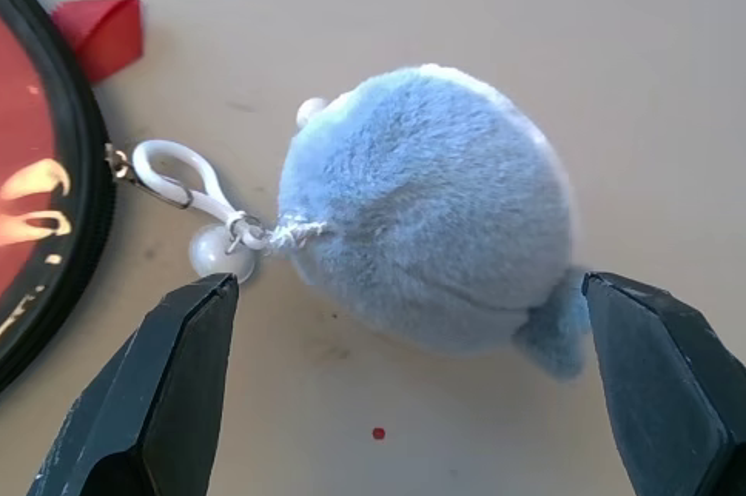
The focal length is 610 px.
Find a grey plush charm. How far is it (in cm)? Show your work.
Pixel: (427, 205)
Edges: (282, 175), (570, 236)
Apparent span = √((570 - 282)² + (236 - 175)²) = 294 px
True span ≈ 6.8 cm
Depth = focal length × true span / apparent span = 610 × 6.8 / 294 = 14.1 cm
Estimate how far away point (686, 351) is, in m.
0.09
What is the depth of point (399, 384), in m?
0.20
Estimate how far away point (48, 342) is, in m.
0.17
